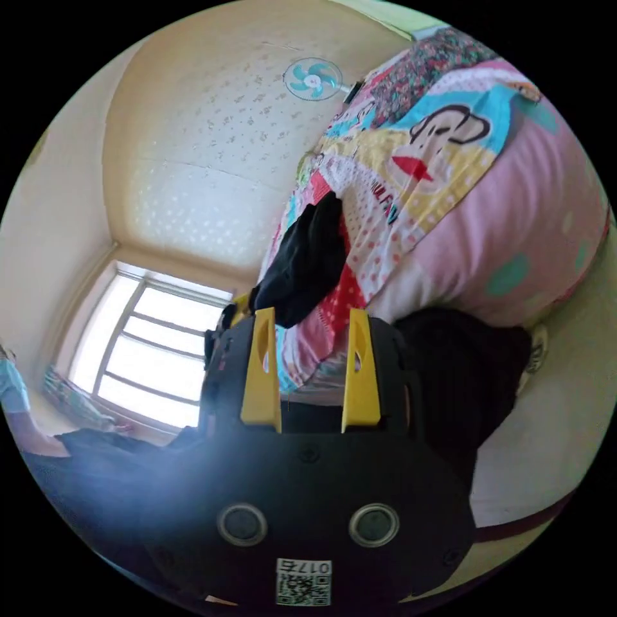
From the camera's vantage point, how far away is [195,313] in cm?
192.3

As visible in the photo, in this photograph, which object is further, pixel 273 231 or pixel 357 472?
pixel 273 231

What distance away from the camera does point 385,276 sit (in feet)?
0.63

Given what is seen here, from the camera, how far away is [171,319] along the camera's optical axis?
1.75 metres

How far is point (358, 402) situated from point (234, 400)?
49 mm

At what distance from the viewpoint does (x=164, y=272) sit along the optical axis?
174.8 centimetres

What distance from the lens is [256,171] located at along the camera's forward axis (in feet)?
3.92

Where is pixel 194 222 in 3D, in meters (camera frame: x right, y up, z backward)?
(-1.193, 0.966, -1.523)

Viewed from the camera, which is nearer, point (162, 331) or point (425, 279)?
point (425, 279)

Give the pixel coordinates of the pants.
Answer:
[302, 263]

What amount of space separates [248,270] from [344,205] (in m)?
1.94

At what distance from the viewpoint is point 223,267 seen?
204.2 cm

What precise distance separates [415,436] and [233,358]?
85 millimetres

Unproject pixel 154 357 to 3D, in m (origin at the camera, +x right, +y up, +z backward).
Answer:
(-1.620, -0.450, -1.458)

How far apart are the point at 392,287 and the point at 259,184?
1630 millimetres

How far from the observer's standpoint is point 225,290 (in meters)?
2.01

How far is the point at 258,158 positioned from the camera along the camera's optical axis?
1101mm

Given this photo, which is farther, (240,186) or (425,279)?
(240,186)
